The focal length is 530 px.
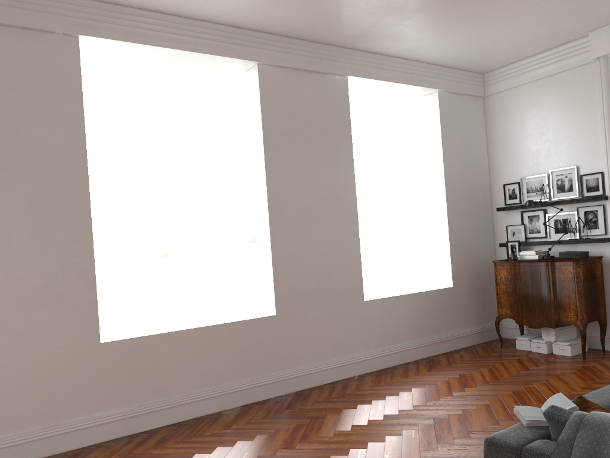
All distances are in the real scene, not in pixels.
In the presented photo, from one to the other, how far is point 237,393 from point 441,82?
5.01 metres

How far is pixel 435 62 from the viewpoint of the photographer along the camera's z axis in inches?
288

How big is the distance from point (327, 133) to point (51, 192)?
3.15m

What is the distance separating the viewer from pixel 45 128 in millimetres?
4595

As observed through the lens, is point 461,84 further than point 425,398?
Yes

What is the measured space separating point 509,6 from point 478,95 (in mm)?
2322

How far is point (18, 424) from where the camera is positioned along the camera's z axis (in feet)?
14.3

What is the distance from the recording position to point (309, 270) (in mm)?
6084

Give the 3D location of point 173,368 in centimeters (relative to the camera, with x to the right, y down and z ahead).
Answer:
(-128, 124, 513)

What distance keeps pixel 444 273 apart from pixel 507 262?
2.84 ft

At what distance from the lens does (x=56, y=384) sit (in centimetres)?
455

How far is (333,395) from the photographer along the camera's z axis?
18.4 ft

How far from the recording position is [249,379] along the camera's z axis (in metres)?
5.59

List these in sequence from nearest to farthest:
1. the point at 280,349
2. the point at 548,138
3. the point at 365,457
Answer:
the point at 365,457 < the point at 280,349 < the point at 548,138

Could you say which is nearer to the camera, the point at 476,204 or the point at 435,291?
the point at 435,291

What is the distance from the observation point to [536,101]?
7325 mm

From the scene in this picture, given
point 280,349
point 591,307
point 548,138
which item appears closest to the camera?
point 280,349

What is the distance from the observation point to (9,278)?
4385mm

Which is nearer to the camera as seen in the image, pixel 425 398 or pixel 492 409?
pixel 492 409

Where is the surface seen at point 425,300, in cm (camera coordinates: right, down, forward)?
(163, 81, 712)

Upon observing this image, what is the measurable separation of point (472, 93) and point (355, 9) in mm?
3096

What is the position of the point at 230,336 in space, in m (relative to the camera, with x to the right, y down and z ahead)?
(-0.77, 1.00, 5.49)

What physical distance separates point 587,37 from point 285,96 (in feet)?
13.0
